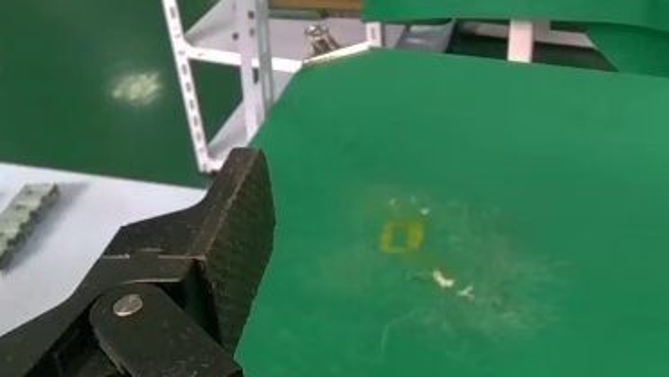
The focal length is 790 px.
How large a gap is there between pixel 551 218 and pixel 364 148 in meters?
0.17

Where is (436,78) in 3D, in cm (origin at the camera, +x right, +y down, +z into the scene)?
(10.1, -11.0, 76.7)

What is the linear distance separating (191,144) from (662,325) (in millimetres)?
1722

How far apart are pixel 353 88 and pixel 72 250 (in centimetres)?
29.1

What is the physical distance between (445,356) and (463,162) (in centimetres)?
20.6

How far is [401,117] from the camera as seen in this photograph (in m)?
0.72

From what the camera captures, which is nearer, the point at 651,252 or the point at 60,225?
the point at 651,252

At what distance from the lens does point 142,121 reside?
2.22 meters

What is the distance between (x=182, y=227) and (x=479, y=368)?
0.40 metres

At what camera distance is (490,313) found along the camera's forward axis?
0.53 m

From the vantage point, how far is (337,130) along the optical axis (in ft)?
2.32

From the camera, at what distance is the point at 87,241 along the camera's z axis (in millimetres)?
766

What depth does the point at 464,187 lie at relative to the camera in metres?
0.64

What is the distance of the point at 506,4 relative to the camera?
134.8cm

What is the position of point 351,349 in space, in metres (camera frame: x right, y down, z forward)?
(0.013, 0.103, 0.517)

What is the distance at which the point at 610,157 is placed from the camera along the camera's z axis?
0.66 metres

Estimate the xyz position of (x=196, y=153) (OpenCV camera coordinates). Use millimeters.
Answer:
(-326, -89, 1980)

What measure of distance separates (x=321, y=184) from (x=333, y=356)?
175mm

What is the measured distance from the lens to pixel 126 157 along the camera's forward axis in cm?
210.4

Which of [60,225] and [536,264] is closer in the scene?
[536,264]
